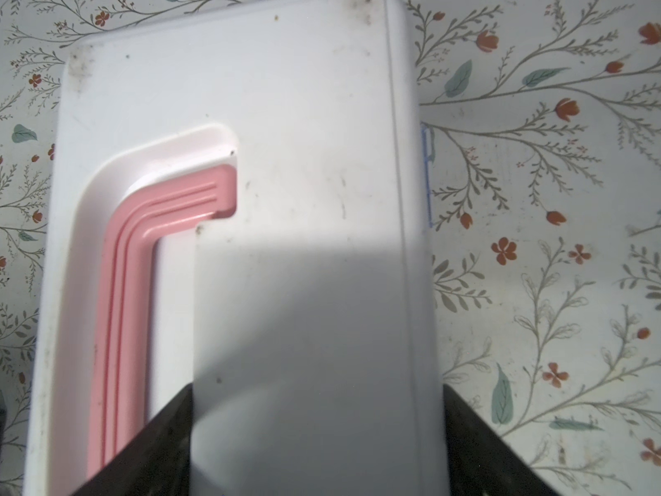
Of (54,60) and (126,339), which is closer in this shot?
(126,339)

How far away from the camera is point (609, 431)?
0.18m

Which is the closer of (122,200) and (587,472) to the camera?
(122,200)

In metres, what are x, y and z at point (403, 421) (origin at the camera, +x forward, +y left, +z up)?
(0.076, -0.019, -0.043)

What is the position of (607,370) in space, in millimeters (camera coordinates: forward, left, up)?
(183, -173, -72)

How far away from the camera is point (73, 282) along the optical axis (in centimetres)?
9.5

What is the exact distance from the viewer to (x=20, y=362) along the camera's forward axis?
0.772ft

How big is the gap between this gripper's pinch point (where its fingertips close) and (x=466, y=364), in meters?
0.14

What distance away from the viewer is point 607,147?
19.6cm

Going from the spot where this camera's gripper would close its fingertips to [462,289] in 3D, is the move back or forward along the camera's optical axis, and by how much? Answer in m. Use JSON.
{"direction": "forward", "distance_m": 0.103}

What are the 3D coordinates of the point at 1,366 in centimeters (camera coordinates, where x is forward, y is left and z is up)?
(23.7, 29.5, -9.9)

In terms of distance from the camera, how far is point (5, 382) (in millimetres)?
235

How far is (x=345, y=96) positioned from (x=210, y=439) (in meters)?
0.11

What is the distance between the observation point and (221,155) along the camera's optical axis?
3.79 inches

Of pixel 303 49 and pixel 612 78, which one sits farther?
pixel 612 78

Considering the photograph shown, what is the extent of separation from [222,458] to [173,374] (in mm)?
32

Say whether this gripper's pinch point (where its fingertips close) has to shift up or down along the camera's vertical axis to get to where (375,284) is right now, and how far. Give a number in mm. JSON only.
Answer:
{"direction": "up", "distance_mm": 39}

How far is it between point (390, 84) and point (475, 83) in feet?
0.55

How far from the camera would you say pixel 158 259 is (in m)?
0.10

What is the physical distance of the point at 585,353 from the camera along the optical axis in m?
0.19

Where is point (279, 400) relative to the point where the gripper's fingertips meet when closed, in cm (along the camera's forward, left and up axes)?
(-1.6, 1.0, 0.8)

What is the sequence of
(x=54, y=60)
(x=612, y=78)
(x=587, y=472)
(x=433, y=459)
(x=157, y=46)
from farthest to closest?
(x=54, y=60) > (x=612, y=78) > (x=587, y=472) > (x=157, y=46) > (x=433, y=459)

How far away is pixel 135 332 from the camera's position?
0.10 meters

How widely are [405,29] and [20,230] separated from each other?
36.0 cm

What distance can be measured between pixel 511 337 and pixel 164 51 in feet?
0.78

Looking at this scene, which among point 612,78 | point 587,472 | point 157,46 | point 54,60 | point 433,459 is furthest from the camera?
point 54,60

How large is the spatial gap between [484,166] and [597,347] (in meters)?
0.13
